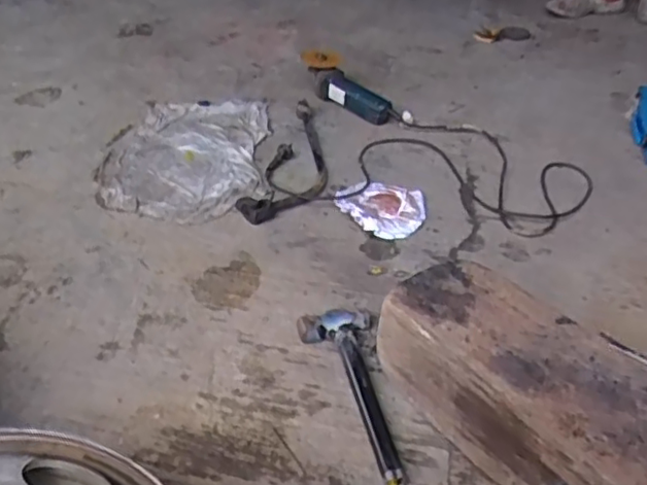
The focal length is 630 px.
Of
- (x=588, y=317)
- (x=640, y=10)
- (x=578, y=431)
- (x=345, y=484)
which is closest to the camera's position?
(x=578, y=431)

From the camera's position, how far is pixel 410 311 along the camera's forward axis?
783mm

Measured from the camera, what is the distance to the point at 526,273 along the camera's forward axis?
1.090m

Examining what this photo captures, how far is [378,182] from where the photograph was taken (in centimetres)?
130.6

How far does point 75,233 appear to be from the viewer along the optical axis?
1147mm

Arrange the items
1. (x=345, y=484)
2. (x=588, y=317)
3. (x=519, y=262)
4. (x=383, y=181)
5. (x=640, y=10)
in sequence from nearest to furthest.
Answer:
(x=345, y=484), (x=588, y=317), (x=519, y=262), (x=383, y=181), (x=640, y=10)

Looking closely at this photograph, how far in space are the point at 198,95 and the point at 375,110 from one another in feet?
1.557

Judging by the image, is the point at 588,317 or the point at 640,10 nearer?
the point at 588,317

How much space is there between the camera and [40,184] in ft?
4.244

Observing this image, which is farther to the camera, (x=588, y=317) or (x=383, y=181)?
(x=383, y=181)

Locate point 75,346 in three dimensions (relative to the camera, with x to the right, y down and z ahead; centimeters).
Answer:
(-36.9, 15.5, 93.1)

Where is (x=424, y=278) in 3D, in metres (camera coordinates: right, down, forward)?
(0.133, 0.047, 0.838)

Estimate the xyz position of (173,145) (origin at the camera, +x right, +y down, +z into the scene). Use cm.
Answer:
(-34.3, -22.2, 142.6)

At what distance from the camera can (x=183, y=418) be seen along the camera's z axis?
2.714 ft

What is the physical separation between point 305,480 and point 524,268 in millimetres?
560

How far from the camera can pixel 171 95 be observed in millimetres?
1642

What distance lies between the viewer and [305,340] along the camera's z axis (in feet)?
3.053

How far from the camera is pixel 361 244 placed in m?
1.154

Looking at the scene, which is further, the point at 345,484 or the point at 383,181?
the point at 383,181

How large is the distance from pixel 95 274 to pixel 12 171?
0.442 meters

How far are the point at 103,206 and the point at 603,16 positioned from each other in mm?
1919

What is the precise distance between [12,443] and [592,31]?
7.122 feet

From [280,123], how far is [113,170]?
16.38 inches
